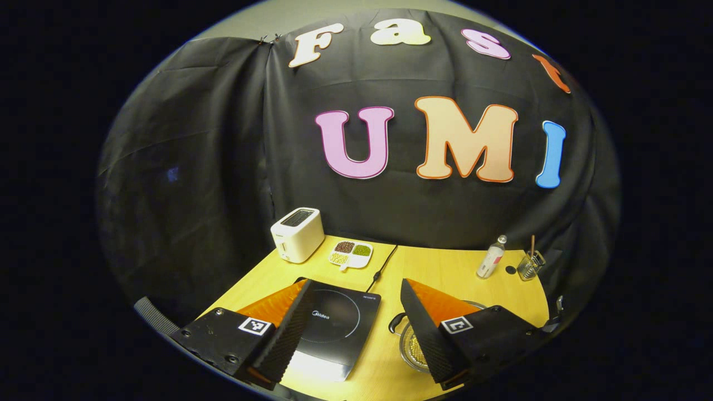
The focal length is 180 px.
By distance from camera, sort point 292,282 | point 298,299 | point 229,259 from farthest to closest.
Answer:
point 229,259 → point 292,282 → point 298,299

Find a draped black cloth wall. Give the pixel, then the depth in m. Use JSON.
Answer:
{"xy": [211, 167], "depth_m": 0.519}

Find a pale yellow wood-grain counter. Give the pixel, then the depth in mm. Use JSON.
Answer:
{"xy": [445, 267], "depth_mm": 538}

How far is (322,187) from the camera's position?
720 millimetres

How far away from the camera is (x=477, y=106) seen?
1.344 ft

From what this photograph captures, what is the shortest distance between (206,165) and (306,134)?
434 millimetres

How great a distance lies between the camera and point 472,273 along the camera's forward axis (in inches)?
18.88

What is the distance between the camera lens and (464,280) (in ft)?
1.510

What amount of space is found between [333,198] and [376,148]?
11.40 inches

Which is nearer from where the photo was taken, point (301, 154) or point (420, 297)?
point (420, 297)

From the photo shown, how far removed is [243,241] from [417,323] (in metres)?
0.860

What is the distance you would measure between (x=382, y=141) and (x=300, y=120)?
0.360m

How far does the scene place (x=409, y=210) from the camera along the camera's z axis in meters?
0.637

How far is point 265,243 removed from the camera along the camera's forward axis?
2.844ft

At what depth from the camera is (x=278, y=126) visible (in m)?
0.672

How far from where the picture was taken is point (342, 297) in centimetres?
41.0

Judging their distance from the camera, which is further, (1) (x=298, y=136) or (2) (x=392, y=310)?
(1) (x=298, y=136)

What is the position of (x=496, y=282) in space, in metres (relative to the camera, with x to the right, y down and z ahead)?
(0.477, 0.301, 0.407)

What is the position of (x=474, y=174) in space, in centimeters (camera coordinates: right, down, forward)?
(40.4, -11.7, 50.2)
